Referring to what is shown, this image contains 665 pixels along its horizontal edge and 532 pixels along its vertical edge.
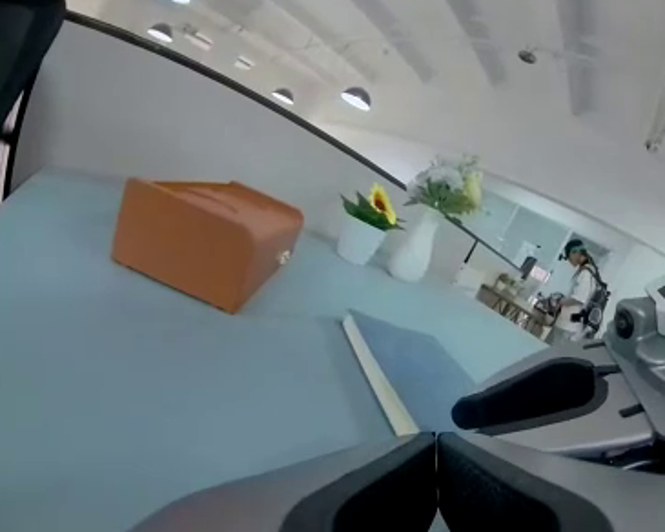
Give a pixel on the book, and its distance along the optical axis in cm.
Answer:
[432, 363], 28.6 cm

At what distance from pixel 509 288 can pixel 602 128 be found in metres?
2.929

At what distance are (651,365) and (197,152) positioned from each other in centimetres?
69.1

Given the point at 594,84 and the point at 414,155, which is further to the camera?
the point at 414,155

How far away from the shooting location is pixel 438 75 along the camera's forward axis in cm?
421.1

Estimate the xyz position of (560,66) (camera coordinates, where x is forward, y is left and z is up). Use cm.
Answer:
(225.2, -250.7, 263.5)

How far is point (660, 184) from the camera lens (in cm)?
179.7

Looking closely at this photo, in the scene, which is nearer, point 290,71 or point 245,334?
point 245,334

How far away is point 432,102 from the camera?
439.0 centimetres

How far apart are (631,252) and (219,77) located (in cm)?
418.6

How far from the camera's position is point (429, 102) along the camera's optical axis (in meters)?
4.438

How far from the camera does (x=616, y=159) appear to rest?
224.2cm

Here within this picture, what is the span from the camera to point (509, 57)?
110.44 inches

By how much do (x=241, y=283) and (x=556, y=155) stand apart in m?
4.313

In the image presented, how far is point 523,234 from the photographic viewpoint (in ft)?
11.652

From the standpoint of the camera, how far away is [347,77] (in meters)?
5.240

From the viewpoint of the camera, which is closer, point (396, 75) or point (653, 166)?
point (653, 166)

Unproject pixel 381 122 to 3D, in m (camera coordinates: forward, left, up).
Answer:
(5.121, -0.815, 2.808)
